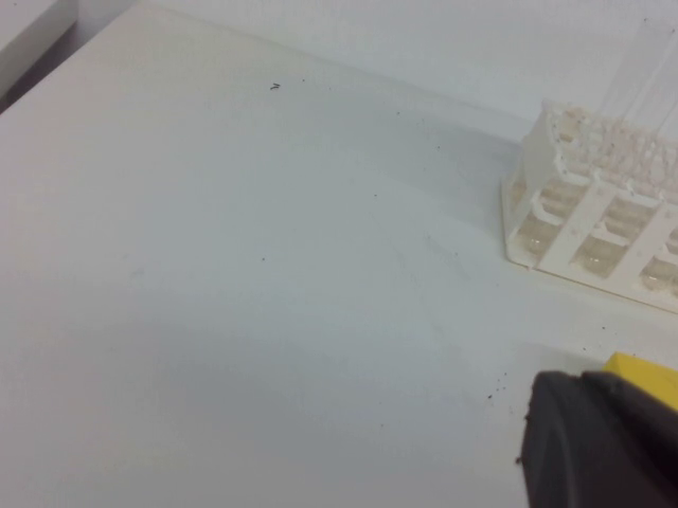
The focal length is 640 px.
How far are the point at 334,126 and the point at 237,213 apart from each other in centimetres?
17.8

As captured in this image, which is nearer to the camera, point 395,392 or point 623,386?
point 623,386

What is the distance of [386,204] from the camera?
507 mm

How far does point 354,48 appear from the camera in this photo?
698 mm

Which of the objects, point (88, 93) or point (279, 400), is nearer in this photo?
point (279, 400)

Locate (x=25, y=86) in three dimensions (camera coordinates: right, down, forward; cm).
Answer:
(-27.2, -15.8, 57.7)

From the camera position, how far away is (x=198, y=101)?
0.574m

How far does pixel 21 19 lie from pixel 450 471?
1.727ft

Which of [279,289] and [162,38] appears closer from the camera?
[279,289]

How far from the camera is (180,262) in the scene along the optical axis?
0.400 meters

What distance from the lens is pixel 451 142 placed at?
61.7cm

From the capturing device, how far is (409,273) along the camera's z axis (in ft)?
1.462

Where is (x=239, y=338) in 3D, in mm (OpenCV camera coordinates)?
(-52, 43, 364)

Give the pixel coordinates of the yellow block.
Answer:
[646, 373]

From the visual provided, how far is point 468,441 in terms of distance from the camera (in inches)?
13.49

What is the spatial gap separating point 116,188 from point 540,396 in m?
0.387

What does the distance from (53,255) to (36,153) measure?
114mm

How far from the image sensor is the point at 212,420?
12.49 inches
